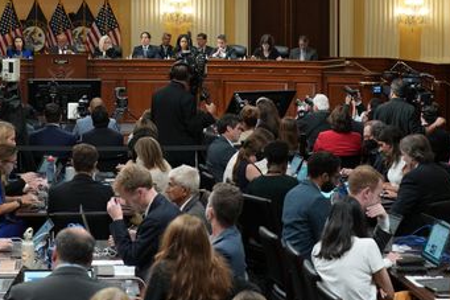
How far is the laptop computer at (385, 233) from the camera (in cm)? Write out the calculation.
Edge pixels: (388, 213), (380, 250)
Physical size ≈ 24.4 cm
Size in pixels = sqrt((388 - 380)^2 + (250 - 213)^2) = 38 px
Focal length ≈ 1120 px
Depth = focal length * physical size / size in pixels = 1120 * 24.4 / 38 = 719.2 cm
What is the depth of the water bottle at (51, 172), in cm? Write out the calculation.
Edge pixels: (52, 155), (50, 185)
Physical size ≈ 25.6 cm
Size in pixels = sqrt((52 - 50)^2 + (185 - 155)^2) = 30 px
Depth = focal length * physical size / size in pixels = 1120 * 25.6 / 30 = 955.7 cm
